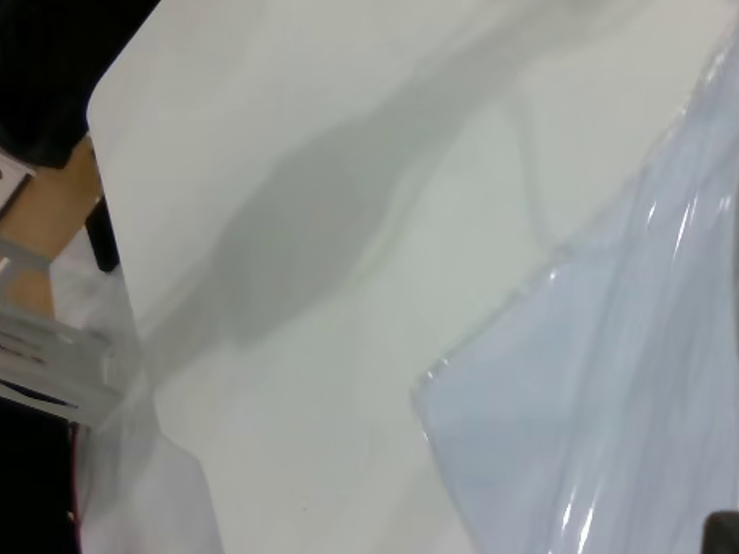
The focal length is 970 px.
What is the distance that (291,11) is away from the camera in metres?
0.671

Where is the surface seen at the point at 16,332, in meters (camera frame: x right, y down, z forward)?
(-0.476, 0.076, 1.337)

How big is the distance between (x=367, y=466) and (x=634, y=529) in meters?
0.142

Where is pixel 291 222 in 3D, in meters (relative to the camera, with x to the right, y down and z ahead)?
(-0.046, -0.032, 0.570)

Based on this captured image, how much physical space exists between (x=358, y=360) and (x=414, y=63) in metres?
0.175

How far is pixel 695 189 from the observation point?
0.366 m

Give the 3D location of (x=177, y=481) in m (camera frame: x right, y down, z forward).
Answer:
(-0.218, 0.234, 1.112)

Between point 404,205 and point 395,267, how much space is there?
0.036 meters

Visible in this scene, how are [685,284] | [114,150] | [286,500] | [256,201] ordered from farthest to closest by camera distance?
[114,150] → [256,201] → [286,500] → [685,284]

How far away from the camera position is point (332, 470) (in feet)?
1.504

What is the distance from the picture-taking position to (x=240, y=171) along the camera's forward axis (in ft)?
2.090

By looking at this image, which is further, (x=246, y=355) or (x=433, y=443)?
(x=246, y=355)

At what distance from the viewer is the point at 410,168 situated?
50.7cm

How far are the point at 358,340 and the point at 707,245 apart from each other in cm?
18.9

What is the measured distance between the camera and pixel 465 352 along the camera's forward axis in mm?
427

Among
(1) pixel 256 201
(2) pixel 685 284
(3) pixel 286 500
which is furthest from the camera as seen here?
(1) pixel 256 201

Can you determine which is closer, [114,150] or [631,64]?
[631,64]

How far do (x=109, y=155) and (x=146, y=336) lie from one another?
0.730 feet

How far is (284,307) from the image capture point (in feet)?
1.772

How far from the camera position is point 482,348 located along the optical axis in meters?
0.422

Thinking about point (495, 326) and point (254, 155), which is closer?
point (495, 326)

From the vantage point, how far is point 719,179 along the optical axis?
35.7 cm

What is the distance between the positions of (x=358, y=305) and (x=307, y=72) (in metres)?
0.198
